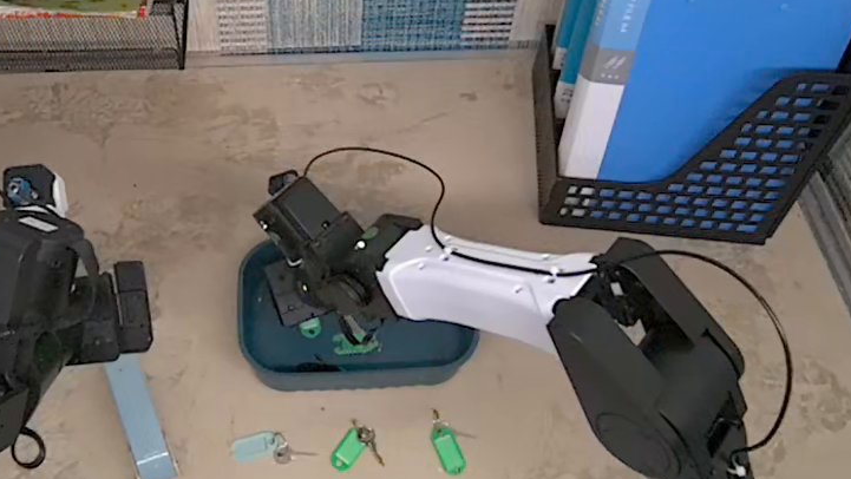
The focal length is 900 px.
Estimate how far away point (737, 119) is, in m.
0.901
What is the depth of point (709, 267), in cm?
50.8
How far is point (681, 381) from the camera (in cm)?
56.1
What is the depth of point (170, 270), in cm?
103.4
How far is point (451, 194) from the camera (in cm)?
109.2
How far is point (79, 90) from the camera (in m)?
1.206
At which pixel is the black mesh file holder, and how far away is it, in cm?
(737, 189), 97.4 cm
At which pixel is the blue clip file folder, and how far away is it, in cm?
(680, 57), 89.1 cm
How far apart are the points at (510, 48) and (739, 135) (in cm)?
41.1
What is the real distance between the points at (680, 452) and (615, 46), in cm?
47.7
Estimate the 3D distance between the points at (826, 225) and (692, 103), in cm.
32.1
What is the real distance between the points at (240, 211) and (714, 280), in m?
0.551
